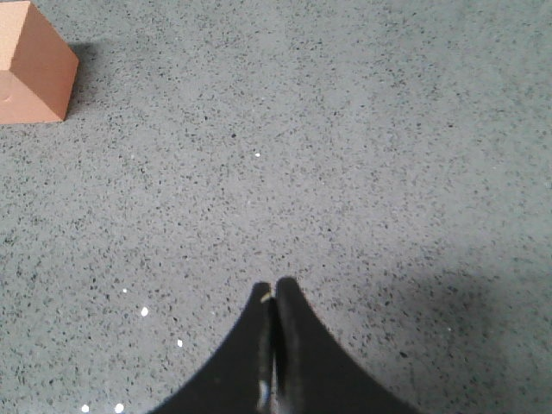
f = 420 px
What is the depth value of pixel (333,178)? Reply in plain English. I'd say 11.2 in.
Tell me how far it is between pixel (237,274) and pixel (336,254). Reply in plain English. I get 2.5 in.
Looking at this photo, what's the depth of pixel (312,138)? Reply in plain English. It's about 11.7 in away.
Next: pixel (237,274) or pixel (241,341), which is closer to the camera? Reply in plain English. The nearer one is pixel (241,341).
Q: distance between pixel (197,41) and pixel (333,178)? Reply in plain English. It's about 6.4 in.
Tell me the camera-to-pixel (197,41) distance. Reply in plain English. About 13.6 in.
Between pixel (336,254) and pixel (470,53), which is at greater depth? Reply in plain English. Probably pixel (470,53).
